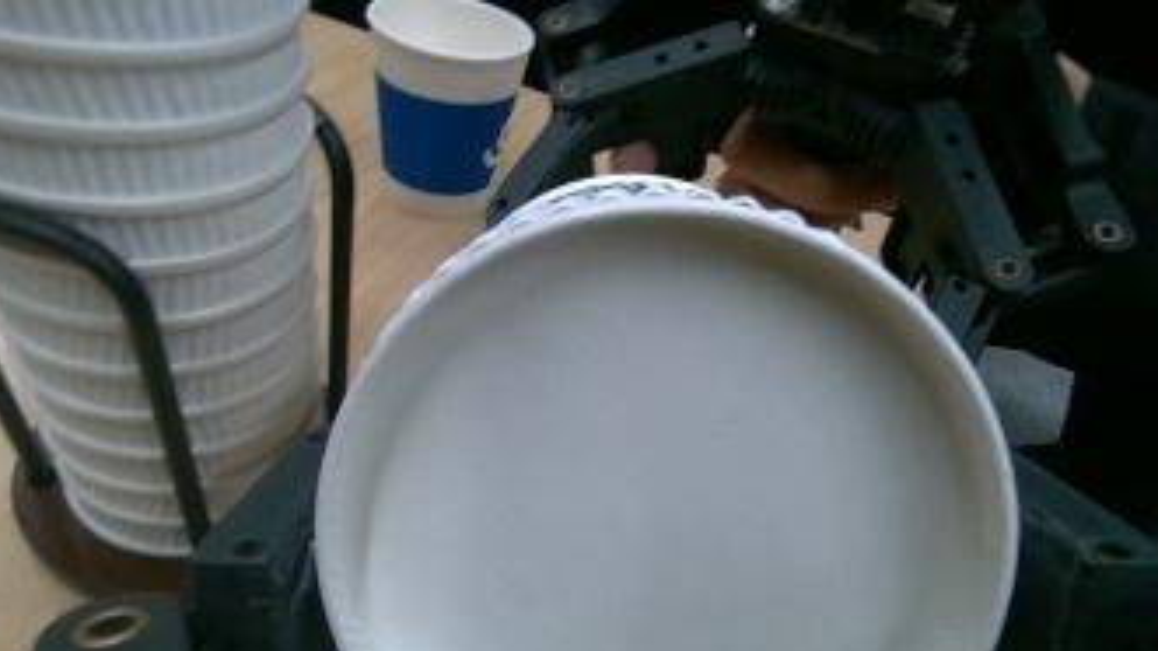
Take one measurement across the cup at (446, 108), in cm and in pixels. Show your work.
Physical span ≈ 6.5 cm
Endpoints: (379, 108), (512, 108)
Span in the image = 512 − 379 = 133 px
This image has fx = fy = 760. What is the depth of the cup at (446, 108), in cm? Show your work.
Depth = focal length × physical span ÷ span in the image = 760 × 6.5 ÷ 133 = 37.1 cm
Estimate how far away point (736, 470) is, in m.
0.069
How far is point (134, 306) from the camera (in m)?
0.154
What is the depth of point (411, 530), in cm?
7.2
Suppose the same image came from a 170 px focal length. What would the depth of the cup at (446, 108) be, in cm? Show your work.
Depth = focal length × physical span ÷ span in the image = 170 × 6.5 ÷ 133 = 8.3 cm
